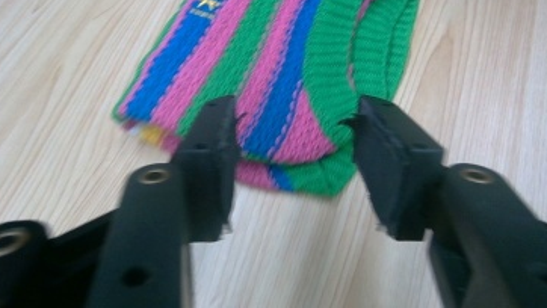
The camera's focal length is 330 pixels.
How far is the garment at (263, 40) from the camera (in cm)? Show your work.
Real span: about 11.3 cm
Edges: (185, 0), (369, 94)
Span in pixels = sqrt((369 - 185)^2 + (94 - 0)^2) = 207 px
Depth = focal length * real span / span in pixels = 330 * 11.3 / 207 = 18.0 cm
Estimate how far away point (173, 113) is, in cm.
16.4
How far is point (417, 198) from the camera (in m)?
0.080
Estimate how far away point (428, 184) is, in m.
0.079
